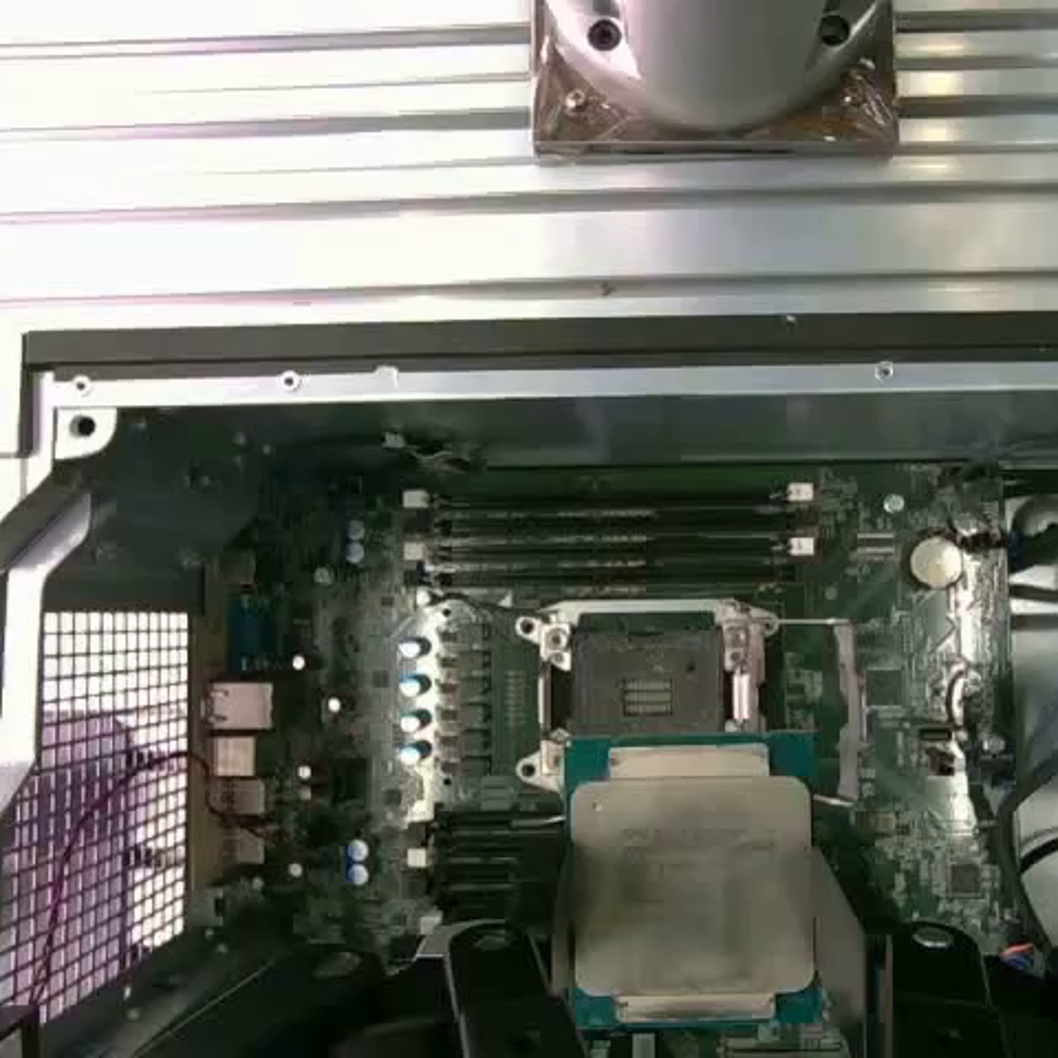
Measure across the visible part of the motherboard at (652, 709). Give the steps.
Physical size ≈ 28.2 cm
Edges: (271, 716), (1009, 703)
Size in pixels = √((1009 − 271)² + (716 − 703)²) = 738 px
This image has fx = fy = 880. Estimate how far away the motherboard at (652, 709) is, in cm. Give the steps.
Distance from the camera = focal length × physical size / size in pixels = 880 × 28.2 / 738 = 33.6 cm
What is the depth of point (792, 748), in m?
0.165
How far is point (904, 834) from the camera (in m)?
0.337
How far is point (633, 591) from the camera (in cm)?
34.5
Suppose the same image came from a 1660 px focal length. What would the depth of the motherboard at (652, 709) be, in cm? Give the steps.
Distance from the camera = focal length × physical size / size in pixels = 1660 × 28.2 / 738 = 63.4 cm
